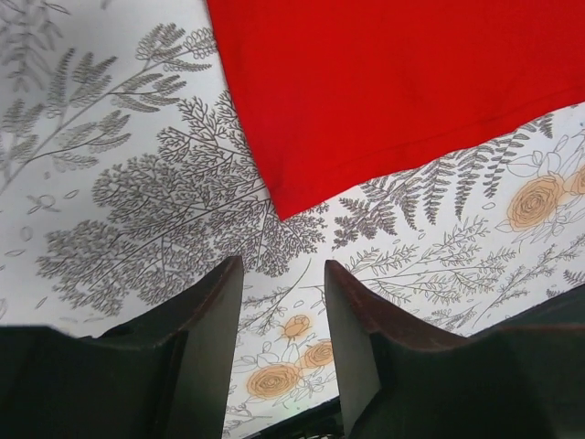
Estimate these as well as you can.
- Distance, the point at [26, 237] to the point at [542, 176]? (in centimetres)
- Just about 28.4 centimetres.
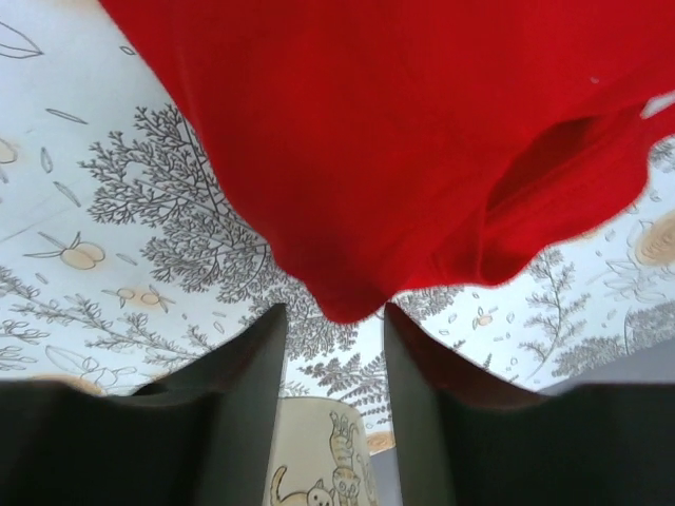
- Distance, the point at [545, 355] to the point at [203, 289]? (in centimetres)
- Just about 20.6 centimetres.
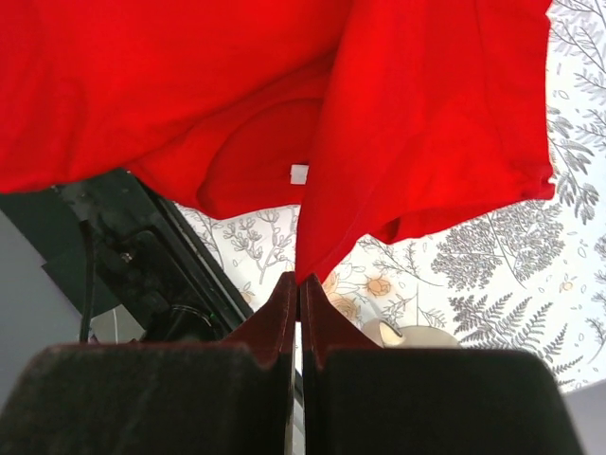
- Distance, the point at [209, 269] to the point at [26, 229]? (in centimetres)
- Just about 16.0 centimetres.
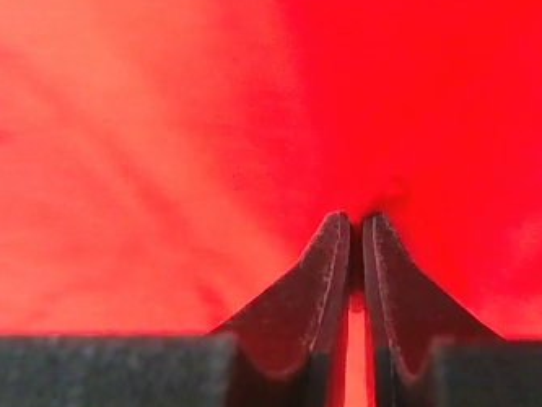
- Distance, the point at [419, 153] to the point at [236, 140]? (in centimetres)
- Just about 6.3 centimetres.
